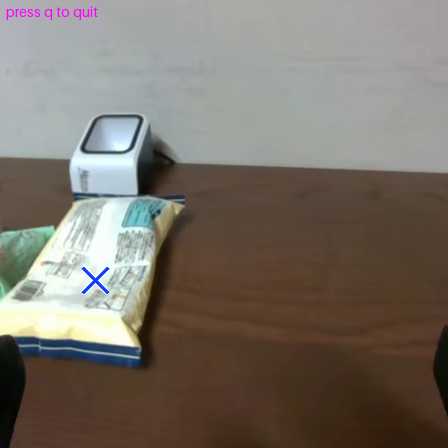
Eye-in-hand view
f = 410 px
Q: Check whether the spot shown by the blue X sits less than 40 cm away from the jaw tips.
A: yes
